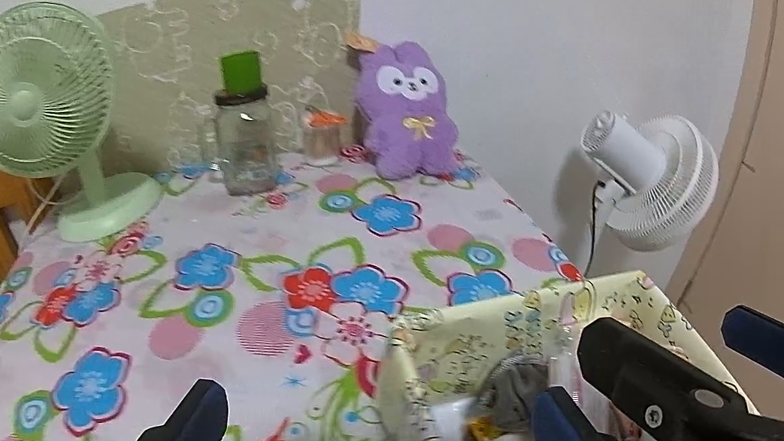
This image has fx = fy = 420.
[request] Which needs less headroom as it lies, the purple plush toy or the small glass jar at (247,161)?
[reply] the small glass jar
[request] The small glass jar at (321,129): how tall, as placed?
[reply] 79 millimeters
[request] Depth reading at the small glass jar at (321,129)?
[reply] 558 millimeters
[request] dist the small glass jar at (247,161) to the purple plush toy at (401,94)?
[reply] 227 millimeters
